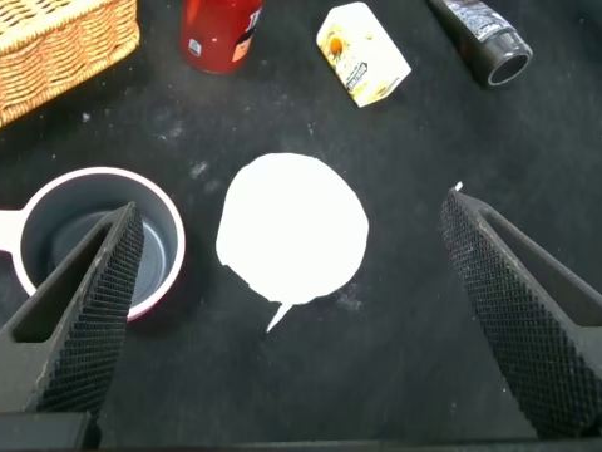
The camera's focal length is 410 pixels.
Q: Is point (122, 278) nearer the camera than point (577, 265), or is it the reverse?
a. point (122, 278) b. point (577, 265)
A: a.
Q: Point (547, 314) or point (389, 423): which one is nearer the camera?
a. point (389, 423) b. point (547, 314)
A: b.
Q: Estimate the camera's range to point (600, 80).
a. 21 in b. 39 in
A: a.
